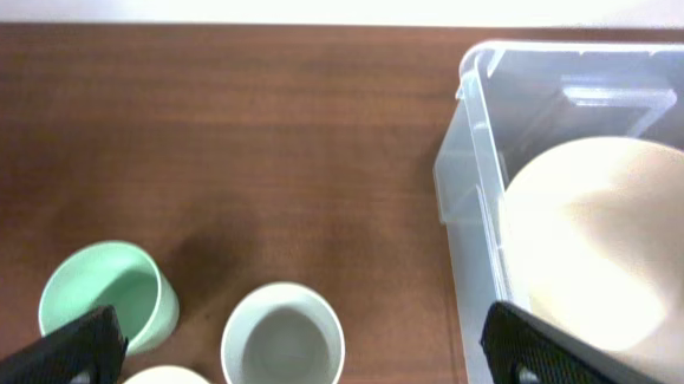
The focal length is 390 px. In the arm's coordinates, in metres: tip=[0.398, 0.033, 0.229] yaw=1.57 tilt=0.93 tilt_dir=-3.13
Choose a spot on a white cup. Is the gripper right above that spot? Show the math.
White cup: at (284, 340)
Going straight down, the gripper lands at: (306, 364)
Gap right in the image: about -0.019 m
Gap up in the image: about 0.018 m
Image right, in the arm's axes = (cos(yaw), sin(yaw)) = (cos(1.57), sin(1.57)) = (0.001, 1.000)
Image up, in the arm's axes = (-sin(yaw), cos(yaw)) = (-1.000, 0.001)
Move = gap right * image right + gap up * image up = -0.019 * (0.001, 1.000) + 0.018 * (-1.000, 0.001) = (-0.018, -0.019) m
New position = tip + move = (0.398, 0.033) + (-0.018, -0.019) = (0.380, 0.014) m
Length of the move = sqrt((-0.018)^2 + (-0.019)^2) = 0.026 m
Lined up (within 0.02 m)? 0.026 >= 0.02, so no
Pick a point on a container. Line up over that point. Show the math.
Container: at (548, 93)
Going straight down, the gripper lands at: (306, 364)
Gap right in the image: about 0.190 m
Gap up in the image: about 0.191 m
Image right, in the arm's axes = (cos(yaw), sin(yaw)) = (cos(1.57), sin(1.57)) = (0.001, 1.000)
Image up, in the arm's axes = (-sin(yaw), cos(yaw)) = (-1.000, 0.001)
Move = gap right * image right + gap up * image up = 0.190 * (0.001, 1.000) + 0.191 * (-1.000, 0.001) = (-0.191, 0.190) m
New position = tip + move = (0.398, 0.033) + (-0.191, 0.190) = (0.207, 0.223) m
Length of the move = sqrt((-0.191)^2 + 0.190^2) = 0.269 m
Lined up before moving (within 0.02 m)? 0.269 >= 0.02, so no
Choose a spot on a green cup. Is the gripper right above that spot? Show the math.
Green cup: at (110, 274)
Going straight down, the gripper lands at: (306, 364)
Gap right in the image: about -0.155 m
Gap up in the image: about 0.062 m
Image right, in the arm's axes = (cos(yaw), sin(yaw)) = (cos(1.57), sin(1.57)) = (0.001, 1.000)
Image up, in the arm's axes = (-sin(yaw), cos(yaw)) = (-1.000, 0.001)
Move = gap right * image right + gap up * image up = -0.155 * (0.001, 1.000) + 0.062 * (-1.000, 0.001) = (-0.062, -0.155) m
New position = tip + move = (0.398, 0.033) + (-0.062, -0.155) = (0.336, -0.122) m
Length of the move = sqrt((-0.062)^2 + (-0.155)^2) = 0.167 m
Lined up (within 0.02 m)? 0.167 >= 0.02, so no
